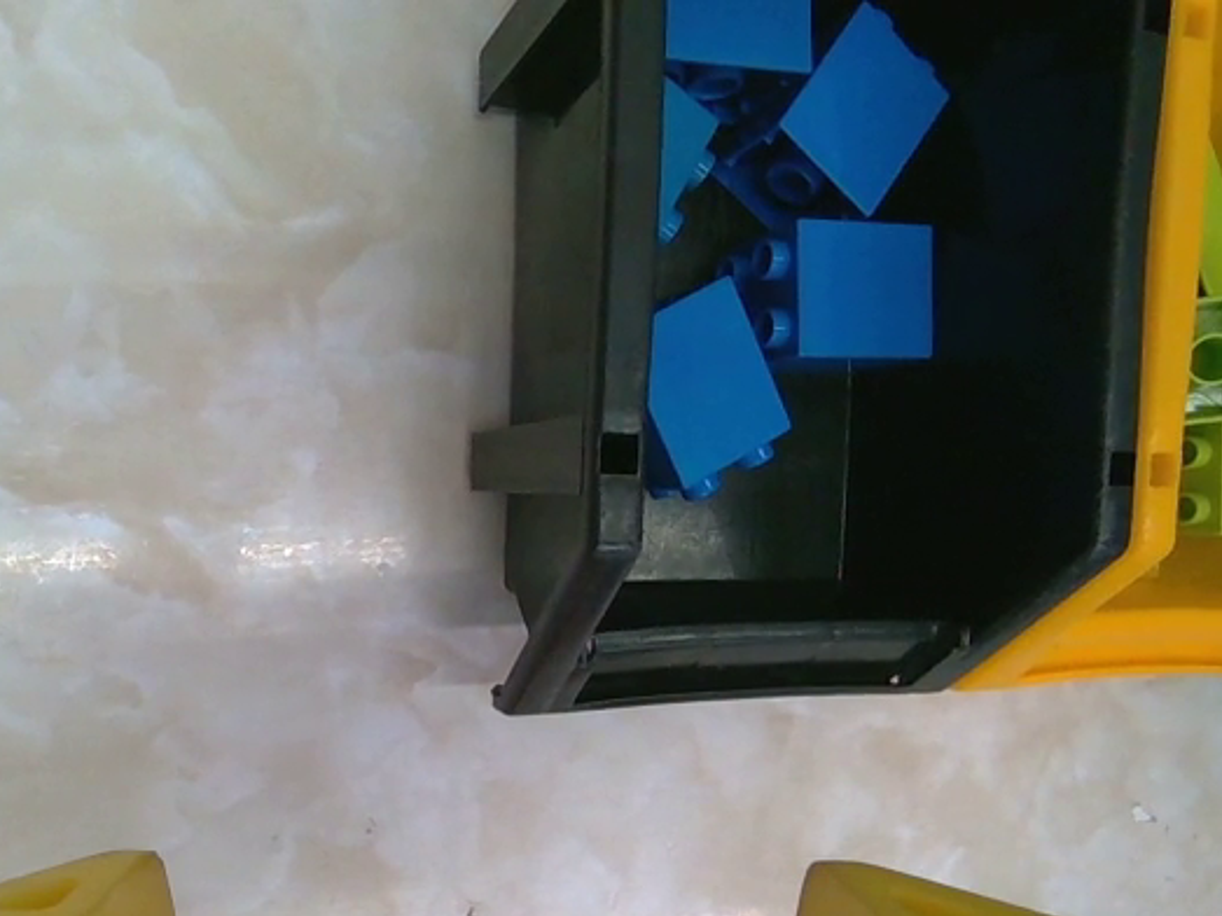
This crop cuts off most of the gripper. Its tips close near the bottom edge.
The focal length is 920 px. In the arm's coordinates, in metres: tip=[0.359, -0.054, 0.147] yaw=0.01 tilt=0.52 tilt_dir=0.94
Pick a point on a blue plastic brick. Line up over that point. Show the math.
Blue plastic brick: at (863, 115)
Where the gripper would land: (305, 687)
Gap right in the picture ≈ 0.122 m
Gap up in the picture ≈ 0.135 m
Picture right, in the arm's axes = (cos(yaw), sin(yaw)) = (cos(0.01), sin(0.01)) = (1.000, 0.010)
Picture up, in the arm's axes = (-sin(yaw), cos(yaw)) = (-0.010, 1.000)
Move = gap right · picture right + gap up · picture up = 0.122 · (1.000, 0.010) + 0.135 · (-0.010, 1.000) = (0.121, 0.136) m
Target = tip + move = (0.359, -0.054) + (0.121, 0.136) = (0.480, 0.082) m
Length of the move = √(0.121² + 0.136²) = 0.182 m
Already lined up (within 0.02 m)? 0.182 ≥ 0.02, so no
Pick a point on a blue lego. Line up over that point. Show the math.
Blue lego: at (718, 419)
Where the gripper would land: (305, 687)
Gap right in the picture ≈ 0.087 m
Gap up in the picture ≈ 0.063 m
Picture right, in the arm's axes = (cos(yaw), sin(yaw)) = (cos(0.01), sin(0.01)) = (1.000, 0.010)
Picture up, in the arm's axes = (-sin(yaw), cos(yaw)) = (-0.010, 1.000)
Move = gap right · picture right + gap up · picture up = 0.087 · (1.000, 0.010) + 0.063 · (-0.010, 1.000) = (0.086, 0.064) m
Target = tip + move = (0.359, -0.054) + (0.086, 0.064) = (0.445, 0.010) m
Length of the move = √(0.086² + 0.064²) = 0.107 m
Already lined up (within 0.02 m)? 0.107 ≥ 0.02, so no
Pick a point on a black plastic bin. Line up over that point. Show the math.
Black plastic bin: at (942, 496)
Where the gripper would land: (305, 687)
Gap right in the picture ≈ 0.148 m
Gap up in the picture ≈ 0.047 m
Picture right, in the arm's axes = (cos(yaw), sin(yaw)) = (cos(0.01), sin(0.01)) = (1.000, 0.010)
Picture up, in the arm's axes = (-sin(yaw), cos(yaw)) = (-0.010, 1.000)
Move = gap right · picture right + gap up · picture up = 0.148 · (1.000, 0.010) + 0.047 · (-0.010, 1.000) = (0.148, 0.048) m
Target = tip + move = (0.359, -0.054) + (0.148, 0.048) = (0.507, -0.006) m
Length of the move = √(0.148² + 0.048²) = 0.156 m
Already lined up (within 0.02 m)? 0.156 ≥ 0.02, so no
